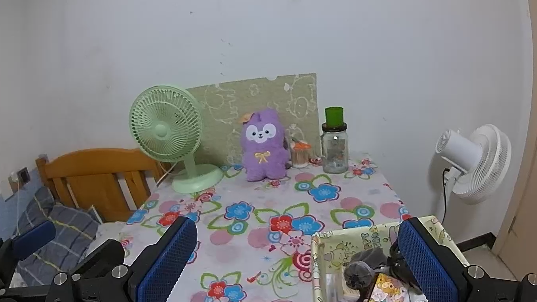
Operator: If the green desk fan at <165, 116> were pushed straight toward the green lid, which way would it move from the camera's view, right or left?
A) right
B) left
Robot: A
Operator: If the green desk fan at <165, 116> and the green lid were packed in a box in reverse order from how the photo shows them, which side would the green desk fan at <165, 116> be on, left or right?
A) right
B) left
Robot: A
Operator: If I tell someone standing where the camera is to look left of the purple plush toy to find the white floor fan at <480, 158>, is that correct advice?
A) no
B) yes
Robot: A
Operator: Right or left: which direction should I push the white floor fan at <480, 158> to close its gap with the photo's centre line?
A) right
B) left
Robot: B
